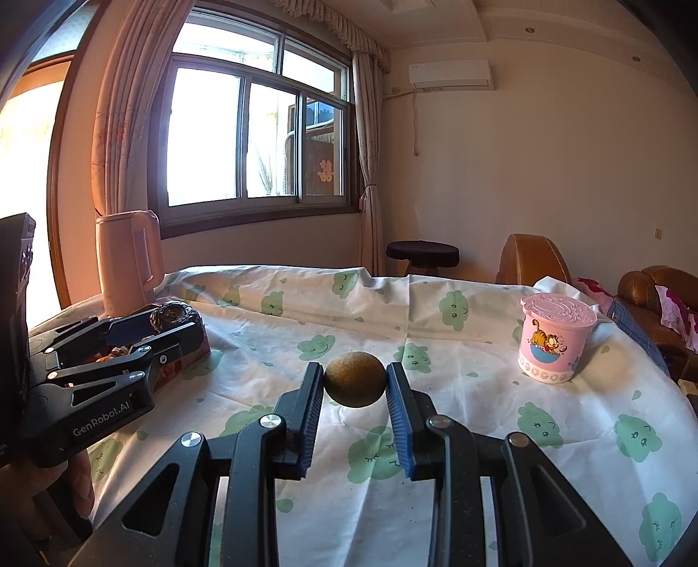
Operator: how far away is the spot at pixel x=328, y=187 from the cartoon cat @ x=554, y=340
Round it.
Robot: about 2.2 m
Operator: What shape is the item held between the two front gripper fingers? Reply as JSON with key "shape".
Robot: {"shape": "round"}
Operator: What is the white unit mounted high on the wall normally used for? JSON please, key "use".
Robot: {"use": "cooling or heating the room's air"}
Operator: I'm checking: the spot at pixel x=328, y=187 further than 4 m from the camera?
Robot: no
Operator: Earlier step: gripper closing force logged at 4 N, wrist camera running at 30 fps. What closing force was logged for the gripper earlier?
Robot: The logged gripper closing force was 4 N.
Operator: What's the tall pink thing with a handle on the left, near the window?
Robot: an electric kettle
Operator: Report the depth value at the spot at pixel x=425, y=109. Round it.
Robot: about 2.0 m
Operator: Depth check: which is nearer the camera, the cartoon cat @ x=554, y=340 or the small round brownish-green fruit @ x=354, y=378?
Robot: the small round brownish-green fruit
